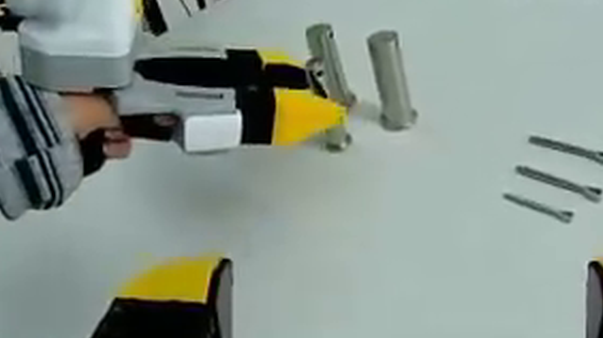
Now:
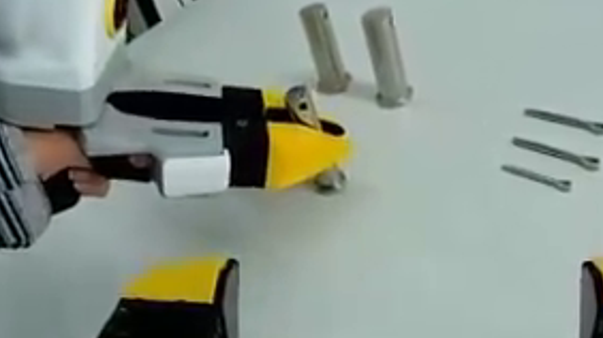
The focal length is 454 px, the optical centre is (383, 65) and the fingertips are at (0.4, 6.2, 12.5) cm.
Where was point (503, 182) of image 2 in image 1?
[506, 211]
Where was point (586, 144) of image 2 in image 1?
[590, 173]
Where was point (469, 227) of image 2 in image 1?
[470, 254]
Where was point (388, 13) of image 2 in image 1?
[394, 37]
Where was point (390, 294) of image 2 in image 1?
[389, 316]
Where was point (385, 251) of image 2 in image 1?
[386, 273]
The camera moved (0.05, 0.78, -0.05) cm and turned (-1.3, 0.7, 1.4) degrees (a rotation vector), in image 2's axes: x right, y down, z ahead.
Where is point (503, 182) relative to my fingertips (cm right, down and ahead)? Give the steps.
Same point in image 1: (506, 211)
Lens distortion: too large to triangulate
Estimated depth ≈ 22.7 cm
Right of the camera ≈ 6.3 cm
Down from the camera ≈ 6.1 cm
From the fingertips = (right, down, depth) − fingertips = (6.3, 6.1, 22.7) − (0.4, 6.2, 12.5) = (5.9, -0.1, 10.2) cm
Between the fingers? no
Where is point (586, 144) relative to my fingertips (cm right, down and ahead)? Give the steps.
Same point in image 1: (590, 173)
Lens distortion: too large to triangulate
Estimated depth ≈ 23.5 cm
Right of the camera ≈ 11.5 cm
Down from the camera ≈ 4.4 cm
From the fingertips = (right, down, depth) − fingertips = (11.5, 4.4, 23.5) − (0.4, 6.2, 12.5) = (11.1, -1.8, 11.0) cm
Between the fingers? no
